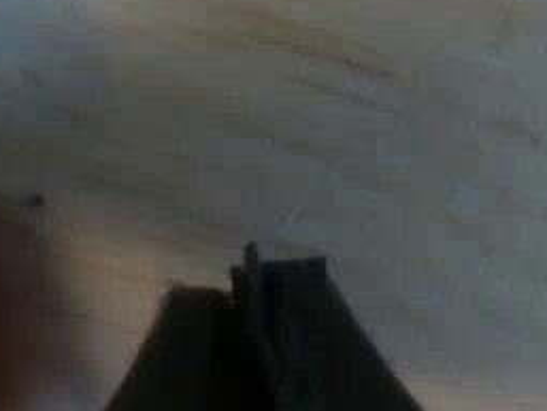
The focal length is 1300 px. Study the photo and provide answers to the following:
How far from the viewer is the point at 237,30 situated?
0.120 m

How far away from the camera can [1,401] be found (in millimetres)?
139

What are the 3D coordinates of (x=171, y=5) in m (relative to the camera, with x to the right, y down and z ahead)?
(-0.009, -0.019, 0.119)

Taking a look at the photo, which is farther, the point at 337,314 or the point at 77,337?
the point at 77,337

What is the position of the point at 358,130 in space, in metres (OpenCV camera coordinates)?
(0.008, -0.007, 0.124)

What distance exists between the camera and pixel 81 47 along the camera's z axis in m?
0.121

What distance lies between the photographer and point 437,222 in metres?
0.128

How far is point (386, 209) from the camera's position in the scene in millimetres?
128

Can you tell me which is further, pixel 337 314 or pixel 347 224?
pixel 347 224

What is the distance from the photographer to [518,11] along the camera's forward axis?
0.119m

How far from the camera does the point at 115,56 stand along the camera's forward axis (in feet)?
0.399

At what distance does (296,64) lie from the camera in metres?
0.121

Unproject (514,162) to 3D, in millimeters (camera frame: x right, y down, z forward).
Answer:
(23, -4, 125)

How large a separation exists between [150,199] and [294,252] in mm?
15

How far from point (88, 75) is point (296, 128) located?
0.81 inches

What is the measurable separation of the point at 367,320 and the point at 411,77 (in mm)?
26

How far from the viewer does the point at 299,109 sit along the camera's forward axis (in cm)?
12.3

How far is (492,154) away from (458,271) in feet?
0.042

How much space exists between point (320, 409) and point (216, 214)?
0.044 metres

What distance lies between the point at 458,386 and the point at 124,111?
1.76 inches
